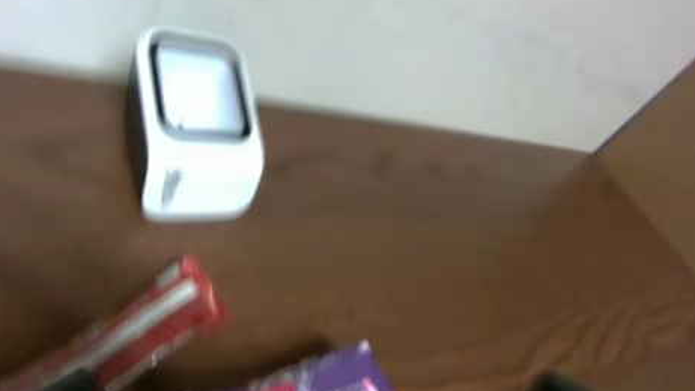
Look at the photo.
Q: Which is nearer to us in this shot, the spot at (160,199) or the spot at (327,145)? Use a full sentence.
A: Between the spot at (327,145) and the spot at (160,199), the nearer to the camera turns out to be the spot at (160,199).
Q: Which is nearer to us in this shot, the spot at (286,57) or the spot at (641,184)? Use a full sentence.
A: Between the spot at (641,184) and the spot at (286,57), the nearer to the camera turns out to be the spot at (286,57).
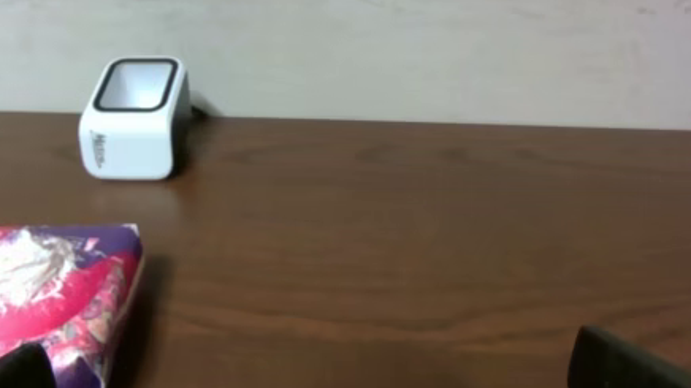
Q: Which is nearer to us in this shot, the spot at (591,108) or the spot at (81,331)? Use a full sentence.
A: Between the spot at (81,331) and the spot at (591,108), the nearer to the camera turns out to be the spot at (81,331).
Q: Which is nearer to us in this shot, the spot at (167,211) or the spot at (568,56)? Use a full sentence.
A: Between the spot at (568,56) and the spot at (167,211), the nearer to the camera turns out to be the spot at (167,211).
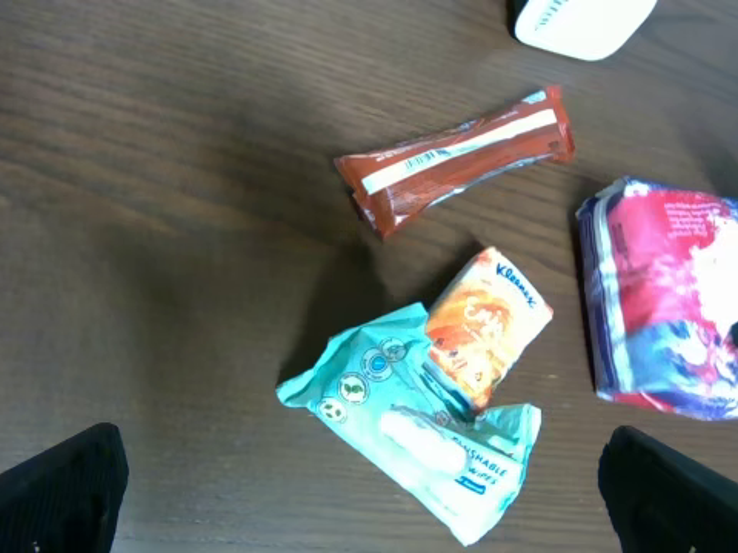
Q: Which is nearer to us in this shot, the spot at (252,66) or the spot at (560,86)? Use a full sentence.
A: Between the spot at (560,86) and the spot at (252,66), the nearer to the camera turns out to be the spot at (252,66).
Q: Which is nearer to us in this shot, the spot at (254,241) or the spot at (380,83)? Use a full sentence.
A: Between the spot at (380,83) and the spot at (254,241), the nearer to the camera turns out to be the spot at (254,241).
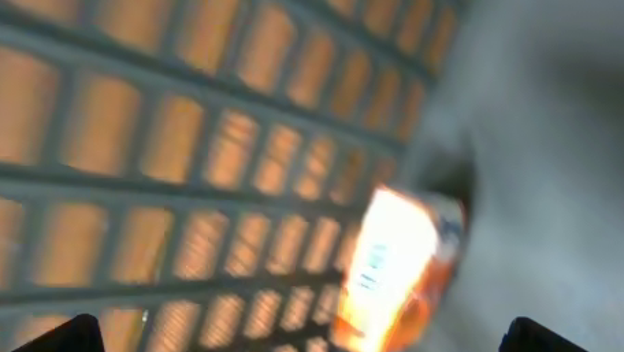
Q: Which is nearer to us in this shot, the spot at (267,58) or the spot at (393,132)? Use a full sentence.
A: Between the spot at (393,132) and the spot at (267,58), the nearer to the camera turns out to be the spot at (267,58).
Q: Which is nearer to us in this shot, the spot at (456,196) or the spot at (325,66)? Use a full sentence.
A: Between the spot at (325,66) and the spot at (456,196), the nearer to the camera turns out to be the spot at (325,66).
